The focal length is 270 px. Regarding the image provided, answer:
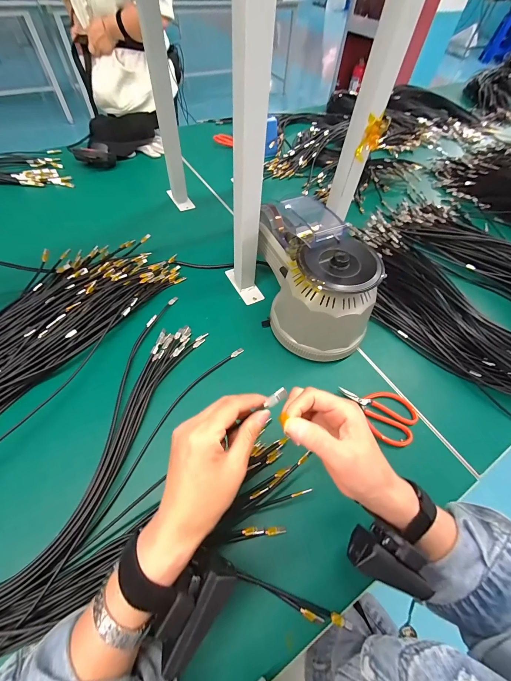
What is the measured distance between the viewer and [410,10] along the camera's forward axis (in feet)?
0.982

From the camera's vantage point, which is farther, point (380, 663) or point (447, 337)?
point (447, 337)

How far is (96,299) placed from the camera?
47.0 cm

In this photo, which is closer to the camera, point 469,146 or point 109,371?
point 109,371

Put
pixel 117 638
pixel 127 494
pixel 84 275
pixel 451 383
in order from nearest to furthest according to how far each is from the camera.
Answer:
pixel 117 638 < pixel 127 494 < pixel 451 383 < pixel 84 275

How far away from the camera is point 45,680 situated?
18.2 cm

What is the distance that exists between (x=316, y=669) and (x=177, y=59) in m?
1.799

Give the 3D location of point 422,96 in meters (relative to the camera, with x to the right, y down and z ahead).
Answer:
(0.775, -1.136, 1.250)

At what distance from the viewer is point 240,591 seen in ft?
0.945

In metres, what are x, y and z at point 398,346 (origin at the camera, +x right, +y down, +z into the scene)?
(0.254, 0.012, 0.479)

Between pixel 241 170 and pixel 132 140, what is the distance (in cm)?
69.2

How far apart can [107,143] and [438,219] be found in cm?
92.8

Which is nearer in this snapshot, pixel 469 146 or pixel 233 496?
pixel 233 496

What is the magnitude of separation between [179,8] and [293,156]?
0.817 m

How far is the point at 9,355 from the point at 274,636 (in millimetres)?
507

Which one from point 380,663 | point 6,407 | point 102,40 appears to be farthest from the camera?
point 102,40

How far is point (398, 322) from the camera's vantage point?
1.591 ft

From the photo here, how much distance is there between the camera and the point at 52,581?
0.886 ft

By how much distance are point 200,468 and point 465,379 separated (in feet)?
1.457

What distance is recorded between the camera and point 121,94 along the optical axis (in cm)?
104.1

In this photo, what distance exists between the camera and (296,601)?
0.938ft

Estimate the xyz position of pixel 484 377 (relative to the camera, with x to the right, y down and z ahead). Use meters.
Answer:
(0.360, 0.058, 0.423)

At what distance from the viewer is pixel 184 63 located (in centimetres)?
114.4
